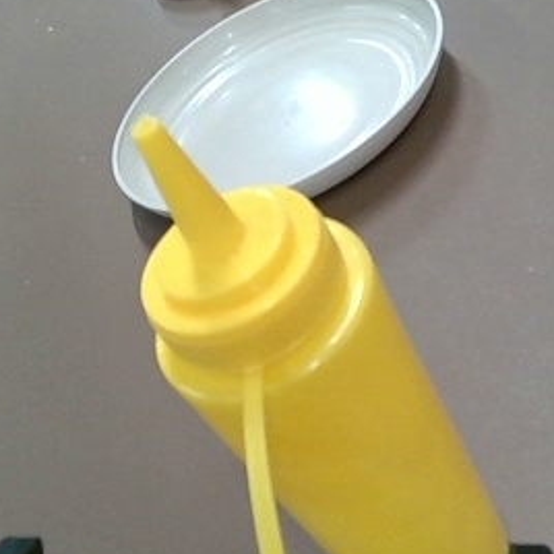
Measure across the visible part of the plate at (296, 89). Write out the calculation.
True size ~ 19.4 cm
Edges: (118, 183), (441, 21)
Size in pixels = sqrt((441 - 118)**2 + (183 - 21)**2) = 361 px
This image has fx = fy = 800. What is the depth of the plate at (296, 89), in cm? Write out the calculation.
Depth = focal length * true size / size in pixels = 800 * 19.4 / 361 = 43.0 cm
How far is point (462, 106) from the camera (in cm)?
40.3
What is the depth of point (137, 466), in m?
0.33
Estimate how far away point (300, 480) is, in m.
0.17
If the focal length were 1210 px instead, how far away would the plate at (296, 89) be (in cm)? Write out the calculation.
Depth = focal length * true size / size in pixels = 1210 * 19.4 / 361 = 65.0 cm
